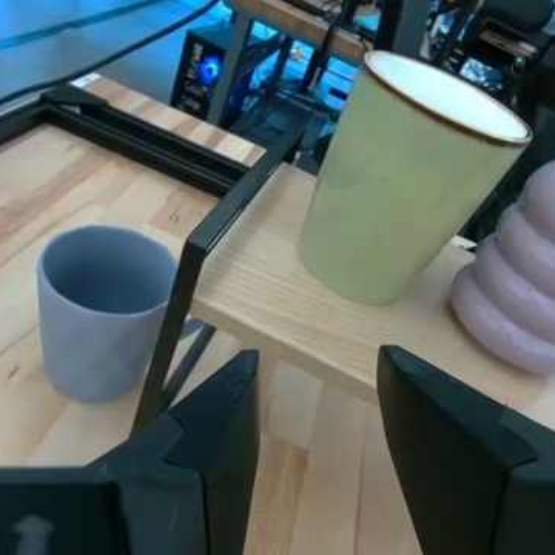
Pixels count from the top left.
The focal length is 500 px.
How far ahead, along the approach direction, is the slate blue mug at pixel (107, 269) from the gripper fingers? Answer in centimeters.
24.2 cm.
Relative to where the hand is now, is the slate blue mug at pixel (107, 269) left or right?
Left.
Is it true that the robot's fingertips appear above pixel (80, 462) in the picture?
Yes.
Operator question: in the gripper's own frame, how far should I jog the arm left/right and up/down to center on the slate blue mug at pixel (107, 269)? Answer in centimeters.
Left 12.9 cm, down 5.7 cm.
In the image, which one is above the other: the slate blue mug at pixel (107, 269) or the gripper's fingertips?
The slate blue mug at pixel (107, 269).
